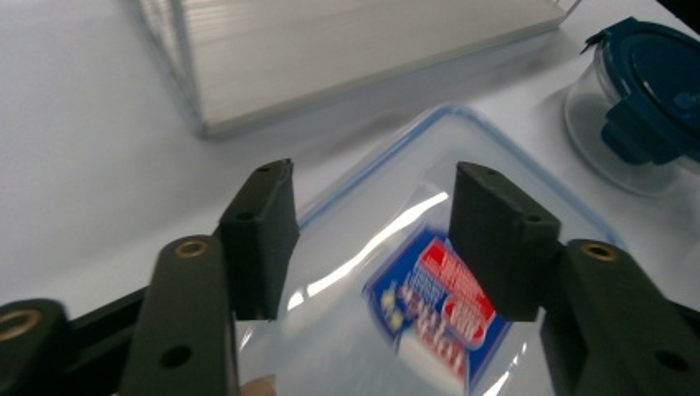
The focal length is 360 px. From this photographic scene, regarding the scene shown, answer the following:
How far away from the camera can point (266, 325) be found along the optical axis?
18.2 centimetres

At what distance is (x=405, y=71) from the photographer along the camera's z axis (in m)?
0.29

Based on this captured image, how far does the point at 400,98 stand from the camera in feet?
0.92

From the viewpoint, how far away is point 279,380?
17.2 centimetres

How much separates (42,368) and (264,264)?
0.130ft

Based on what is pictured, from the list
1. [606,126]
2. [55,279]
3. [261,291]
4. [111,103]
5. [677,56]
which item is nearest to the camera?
[261,291]

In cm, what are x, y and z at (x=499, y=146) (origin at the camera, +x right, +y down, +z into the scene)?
(11.9, -4.2, 28.5)

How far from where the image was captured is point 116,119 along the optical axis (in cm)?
21.4

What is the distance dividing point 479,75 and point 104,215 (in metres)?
0.30

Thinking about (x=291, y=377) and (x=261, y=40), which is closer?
(x=291, y=377)

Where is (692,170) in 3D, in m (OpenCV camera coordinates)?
(0.226, -0.018, 0.235)

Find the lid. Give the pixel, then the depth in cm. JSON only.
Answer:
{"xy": [388, 240], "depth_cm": 22.1}

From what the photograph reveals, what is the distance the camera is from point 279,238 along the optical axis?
0.09 metres

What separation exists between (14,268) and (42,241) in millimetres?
15

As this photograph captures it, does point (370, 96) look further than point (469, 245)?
Yes

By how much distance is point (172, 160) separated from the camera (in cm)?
21.0

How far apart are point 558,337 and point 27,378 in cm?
9.0

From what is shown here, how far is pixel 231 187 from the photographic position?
0.21 metres
